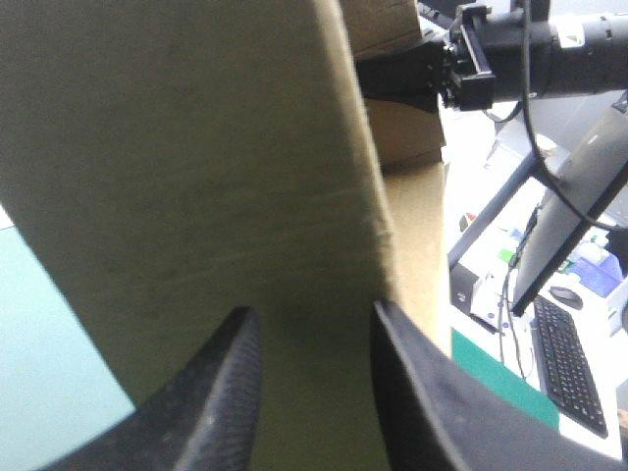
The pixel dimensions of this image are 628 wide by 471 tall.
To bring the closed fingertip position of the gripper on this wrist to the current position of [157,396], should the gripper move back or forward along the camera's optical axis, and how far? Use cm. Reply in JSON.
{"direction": "back", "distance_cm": 4.1}

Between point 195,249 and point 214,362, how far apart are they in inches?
1.47

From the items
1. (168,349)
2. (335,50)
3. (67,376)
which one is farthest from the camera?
(67,376)

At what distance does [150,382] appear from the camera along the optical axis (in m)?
0.141

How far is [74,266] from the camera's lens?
12.5 centimetres

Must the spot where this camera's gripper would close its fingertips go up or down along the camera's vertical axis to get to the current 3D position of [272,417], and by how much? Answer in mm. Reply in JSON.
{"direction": "down", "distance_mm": 28}

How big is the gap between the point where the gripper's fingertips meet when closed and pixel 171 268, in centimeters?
4.1

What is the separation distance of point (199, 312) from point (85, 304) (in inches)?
1.23

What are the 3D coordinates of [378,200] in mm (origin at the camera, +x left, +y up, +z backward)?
(-16, 3, -112)

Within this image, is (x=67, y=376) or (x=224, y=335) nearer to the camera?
(x=224, y=335)

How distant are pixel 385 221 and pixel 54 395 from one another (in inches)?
18.27

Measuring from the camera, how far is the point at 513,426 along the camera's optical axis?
6.7cm

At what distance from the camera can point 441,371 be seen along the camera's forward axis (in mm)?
84

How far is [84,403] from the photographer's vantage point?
46.5cm

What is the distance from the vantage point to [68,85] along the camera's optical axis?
0.342 feet

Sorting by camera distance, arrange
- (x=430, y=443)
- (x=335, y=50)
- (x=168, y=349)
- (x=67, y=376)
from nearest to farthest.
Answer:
(x=430, y=443), (x=335, y=50), (x=168, y=349), (x=67, y=376)

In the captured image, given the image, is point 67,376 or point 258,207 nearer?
point 258,207

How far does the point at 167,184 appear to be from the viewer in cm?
11.3

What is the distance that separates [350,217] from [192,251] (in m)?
0.040

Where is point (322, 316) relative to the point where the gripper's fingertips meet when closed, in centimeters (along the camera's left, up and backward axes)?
(-0.2, 0.5, -0.4)

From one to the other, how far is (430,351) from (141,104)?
0.078 meters

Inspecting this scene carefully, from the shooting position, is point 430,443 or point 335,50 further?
point 335,50

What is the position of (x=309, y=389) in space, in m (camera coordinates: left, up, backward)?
(0.000, -0.049, -0.134)

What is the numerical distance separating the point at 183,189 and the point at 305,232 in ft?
0.098

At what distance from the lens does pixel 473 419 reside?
69 millimetres

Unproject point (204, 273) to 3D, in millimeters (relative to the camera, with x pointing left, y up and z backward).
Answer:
(27, -16, -122)

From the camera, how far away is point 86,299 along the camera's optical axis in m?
0.130
